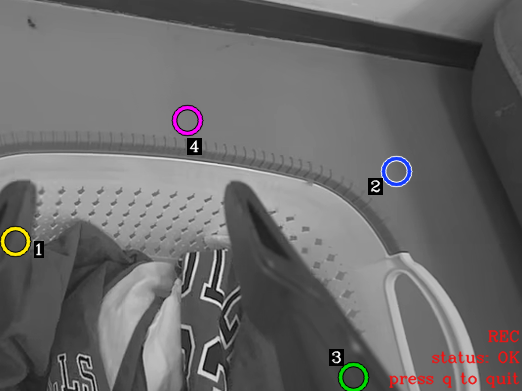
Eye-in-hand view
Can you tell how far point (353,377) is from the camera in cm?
Approx. 7.3 cm

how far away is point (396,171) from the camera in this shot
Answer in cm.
Approx. 58.7 cm

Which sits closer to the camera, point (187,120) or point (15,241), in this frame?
Point (15,241)

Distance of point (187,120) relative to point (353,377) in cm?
Approx. 42.4 cm

